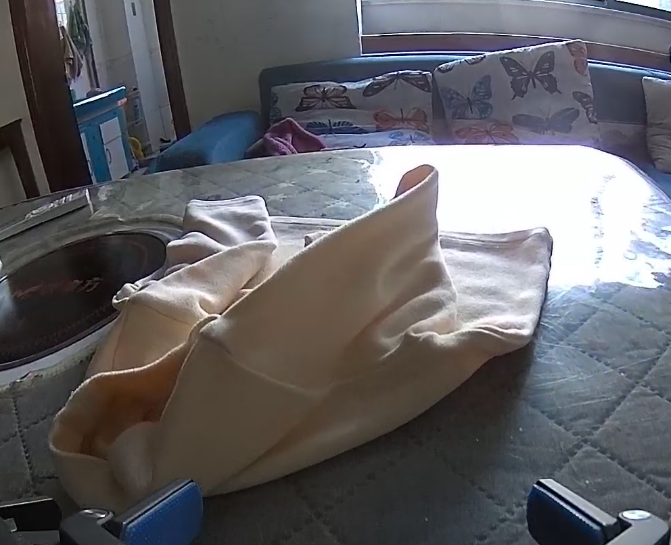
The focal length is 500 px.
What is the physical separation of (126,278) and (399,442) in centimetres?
29.2

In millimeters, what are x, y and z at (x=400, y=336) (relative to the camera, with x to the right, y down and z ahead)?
(31, 30, 235)

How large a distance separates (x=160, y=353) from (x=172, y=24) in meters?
2.13

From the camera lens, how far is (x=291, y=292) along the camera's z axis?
0.685 ft

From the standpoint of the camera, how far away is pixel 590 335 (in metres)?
0.26

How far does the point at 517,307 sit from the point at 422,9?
253.1 cm

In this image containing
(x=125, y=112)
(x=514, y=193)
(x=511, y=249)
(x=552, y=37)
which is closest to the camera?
(x=511, y=249)

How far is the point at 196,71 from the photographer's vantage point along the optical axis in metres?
2.01

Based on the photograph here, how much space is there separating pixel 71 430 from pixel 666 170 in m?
2.00

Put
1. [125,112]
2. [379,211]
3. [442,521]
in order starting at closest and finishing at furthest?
[442,521]
[379,211]
[125,112]

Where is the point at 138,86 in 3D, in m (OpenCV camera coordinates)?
(-1.686, -1.654, 3.908)

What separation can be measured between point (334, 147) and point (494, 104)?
2.044ft

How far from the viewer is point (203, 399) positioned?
182mm

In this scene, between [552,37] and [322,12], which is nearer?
[322,12]

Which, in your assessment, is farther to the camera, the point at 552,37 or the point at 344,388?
the point at 552,37

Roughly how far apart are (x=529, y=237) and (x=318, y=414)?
21.4cm

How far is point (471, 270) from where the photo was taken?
32.5 cm

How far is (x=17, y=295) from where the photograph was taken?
0.42 metres

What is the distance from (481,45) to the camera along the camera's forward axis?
80.63 inches

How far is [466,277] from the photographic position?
315 millimetres

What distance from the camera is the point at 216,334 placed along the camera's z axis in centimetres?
19.1

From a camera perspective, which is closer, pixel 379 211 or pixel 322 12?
pixel 379 211

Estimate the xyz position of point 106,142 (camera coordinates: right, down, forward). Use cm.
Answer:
(-156.1, -94.5, 313.6)
